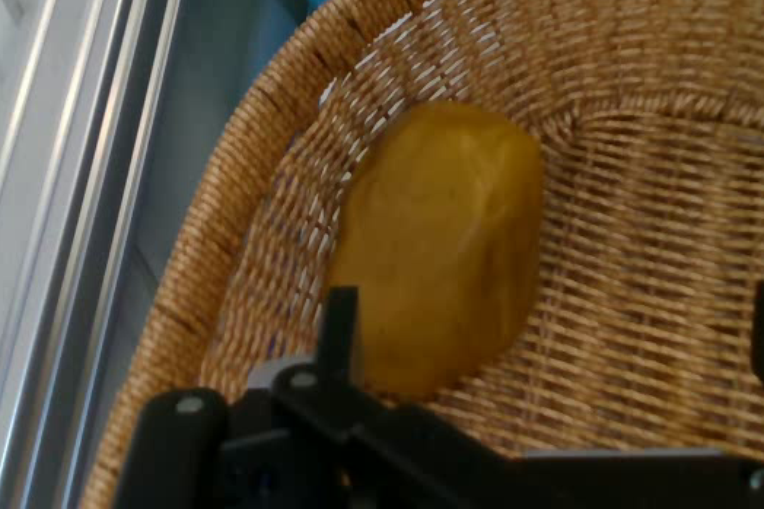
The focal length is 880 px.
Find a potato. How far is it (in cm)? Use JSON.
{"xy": [439, 238], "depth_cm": 25.1}
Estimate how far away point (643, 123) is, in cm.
29.9
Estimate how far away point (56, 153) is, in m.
0.426
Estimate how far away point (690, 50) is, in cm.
29.7
